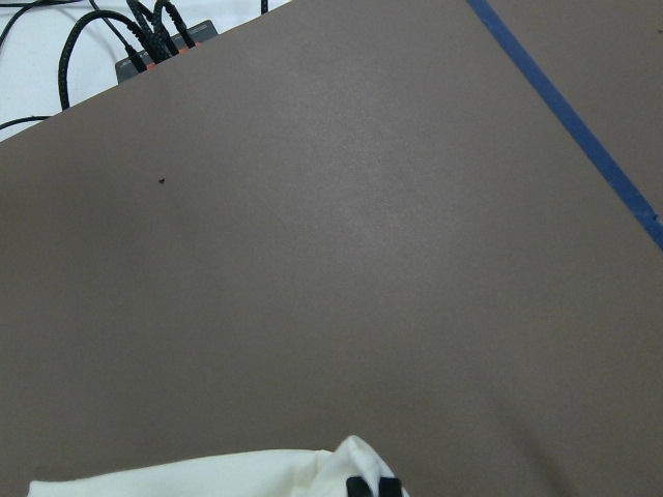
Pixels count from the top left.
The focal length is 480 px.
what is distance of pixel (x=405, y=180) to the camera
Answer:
0.259 m.
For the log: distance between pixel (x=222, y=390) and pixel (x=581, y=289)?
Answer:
0.181 m.
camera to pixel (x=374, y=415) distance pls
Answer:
0.223 m.
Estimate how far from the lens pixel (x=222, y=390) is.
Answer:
0.234 m.
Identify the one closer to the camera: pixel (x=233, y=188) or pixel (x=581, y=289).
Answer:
Pixel (x=581, y=289).
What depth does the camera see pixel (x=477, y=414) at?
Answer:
0.218 m.
